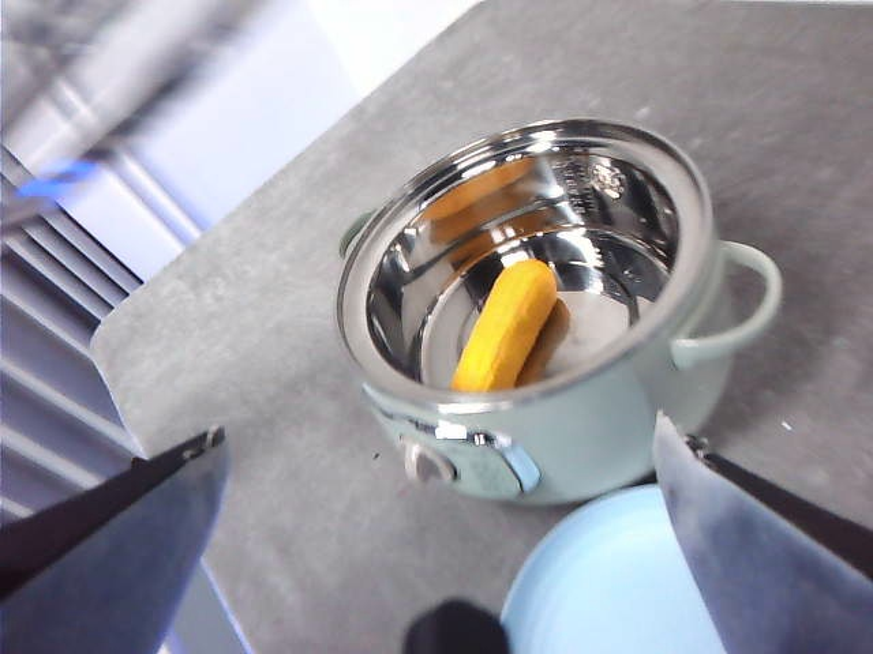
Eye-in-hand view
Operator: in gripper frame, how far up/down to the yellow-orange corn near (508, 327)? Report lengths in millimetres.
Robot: Down 78 millimetres
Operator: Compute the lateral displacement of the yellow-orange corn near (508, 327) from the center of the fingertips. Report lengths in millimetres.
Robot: Right 41 millimetres
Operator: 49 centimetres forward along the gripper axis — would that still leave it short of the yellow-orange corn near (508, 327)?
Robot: No
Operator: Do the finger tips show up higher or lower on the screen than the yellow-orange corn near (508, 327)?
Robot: Lower
